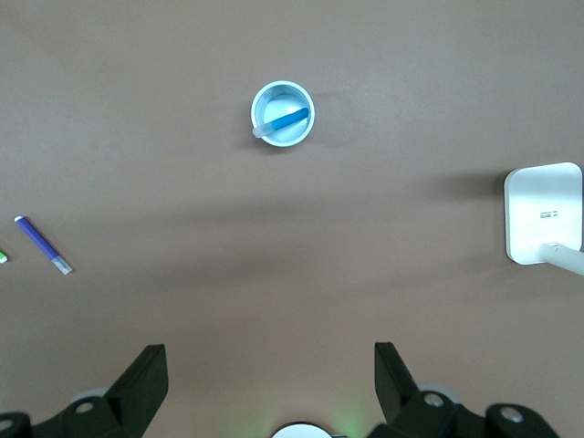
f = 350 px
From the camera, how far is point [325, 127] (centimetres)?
59.3 cm from the camera.
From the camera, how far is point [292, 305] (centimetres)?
65.8 cm from the camera.
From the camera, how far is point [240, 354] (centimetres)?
68.2 cm from the camera.
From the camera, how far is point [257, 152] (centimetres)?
60.4 cm from the camera.
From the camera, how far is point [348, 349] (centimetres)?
67.2 cm from the camera.
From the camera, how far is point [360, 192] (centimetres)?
61.2 cm from the camera.
